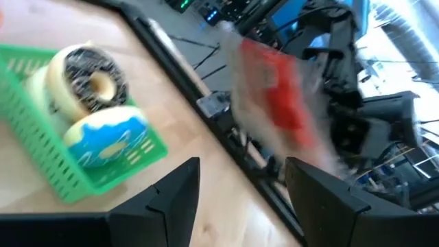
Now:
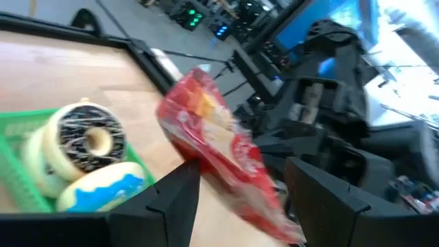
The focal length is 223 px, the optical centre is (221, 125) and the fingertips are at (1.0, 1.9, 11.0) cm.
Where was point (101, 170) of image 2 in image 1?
[108, 110]
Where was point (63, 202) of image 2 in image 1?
[70, 137]
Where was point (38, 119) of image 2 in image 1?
[40, 57]
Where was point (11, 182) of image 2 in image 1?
[13, 118]
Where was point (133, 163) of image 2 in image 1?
[137, 109]
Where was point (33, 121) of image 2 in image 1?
[35, 60]
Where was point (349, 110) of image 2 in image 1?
[345, 82]
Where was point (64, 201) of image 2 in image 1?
[71, 136]
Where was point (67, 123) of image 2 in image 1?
[72, 62]
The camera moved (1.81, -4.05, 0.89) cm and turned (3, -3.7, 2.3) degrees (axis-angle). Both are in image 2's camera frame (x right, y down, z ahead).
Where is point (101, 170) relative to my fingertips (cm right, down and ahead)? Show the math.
Match in image 1: (108, 110)
Lens distortion: small
Without the rotation = (108, 110) rotated by (-3, 3.7, -2.3) degrees = (125, 126)
Shift in y = 126 - 170 = -44 px
Pixels from centre = 126 - 125 = 1 px
Depth = (focal length * move down - pixels from centre * move ahead) / shift = (223 * (-4.05) - 1 * 0.89) / (-44) = (-903.15 - 0.89) / (-44) = -904.04 / (-44) = 20.5 cm
Right of the camera = (x - centre x) * depth / focal length = (101 - 221) * 20.5 / 223 = -11.0 cm
Down from the camera = (y - centre y) * depth / focal length = (170 - 125) * 20.5 / 223 = 4.1 cm
Offset = (right, down, depth) - fingertips = (-11.0, 4.1, 20.5) - (1.0, 1.9, 11.0) = (-12.0, 2.2, 9.5) cm
Between the fingers? no
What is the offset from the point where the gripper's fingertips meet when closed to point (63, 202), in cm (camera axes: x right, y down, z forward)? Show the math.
Match in image 1: (70, 137)
Lens distortion: small
Without the rotation = (70, 137) rotated by (-3, 3.7, -2.3) degrees = (90, 154)
Shift in y = 154 - 202 = -48 px
Pixels from centre = 154 - 125 = 29 px
Depth = (focal length * move down - pixels from centre * move ahead) / shift = (223 * (-4.05) - 29 * 0.89) / (-48) = (-903.15 - 25.81) / (-48) = -928.96 / (-48) = 19.4 cm
Right of the camera ≈ -13.9 cm
Down from the camera ≈ 6.8 cm
Offset = (right, down, depth) - fingertips = (-13.9, 6.8, 19.4) - (1.0, 1.9, 11.0) = (-14.9, 4.9, 8.4) cm
Between the fingers? no
